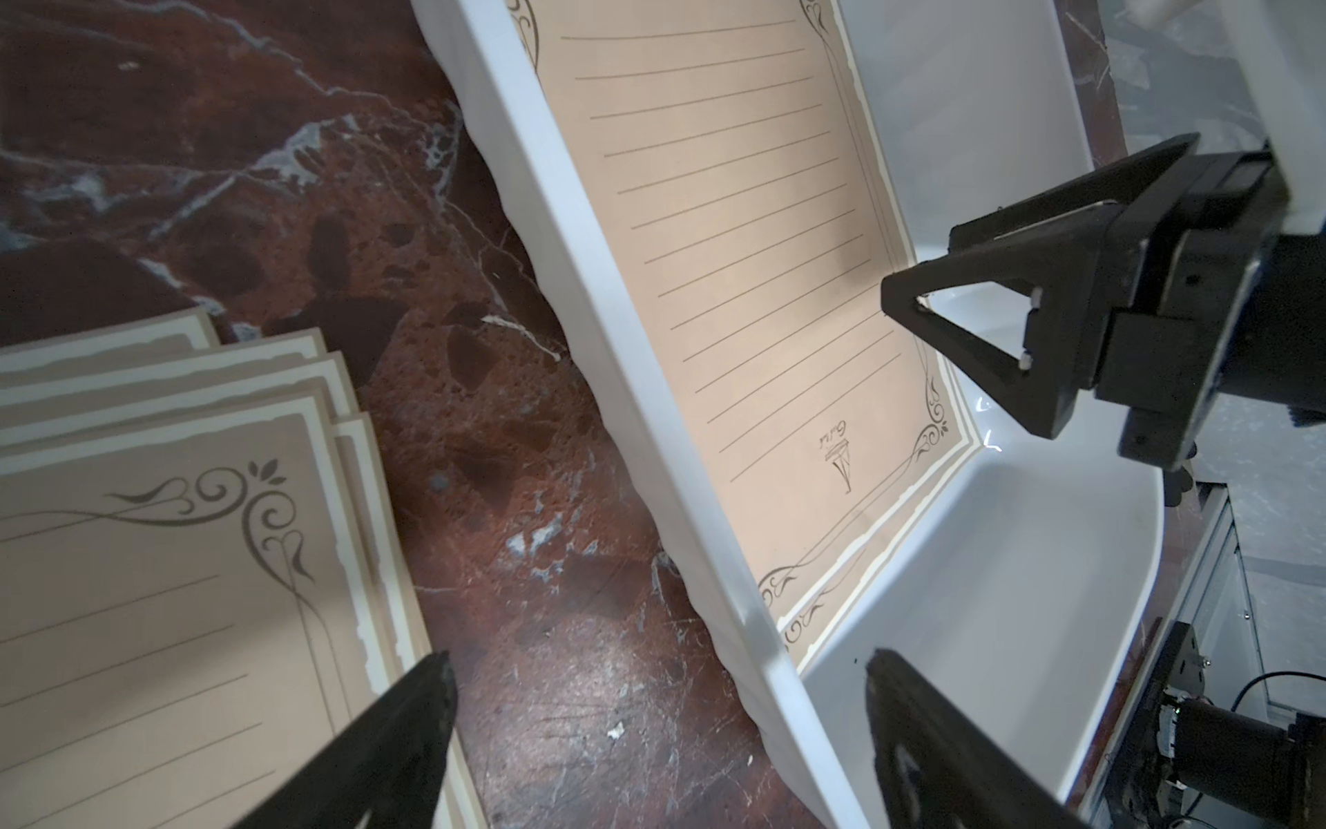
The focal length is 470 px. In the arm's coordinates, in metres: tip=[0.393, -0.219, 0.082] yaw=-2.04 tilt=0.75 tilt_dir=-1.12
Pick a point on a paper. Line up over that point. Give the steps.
Paper: pixel (702, 99)
Where the gripper would land: (560, 594)
Error right in the picture: about 0.050 m
Error up in the picture: about 0.177 m
Picture right, in the arm's axes = (cos(yaw), sin(yaw)) = (cos(-2.04), sin(-2.04)) = (-0.452, -0.892)
Picture up, in the arm's axes = (-sin(yaw), cos(yaw)) = (0.892, -0.452)
Move = error right * picture right + error up * picture up = 0.050 * (-0.452, -0.892) + 0.177 * (0.892, -0.452) = (0.135, -0.125) m
New position = tip + move = (0.393, -0.219) + (0.135, -0.125) = (0.528, -0.344) m
Distance to move = sqrt(0.135^2 + (-0.125)^2) = 0.184 m
Lined up already (within 0.02 m)? 0.184 >= 0.02, so no
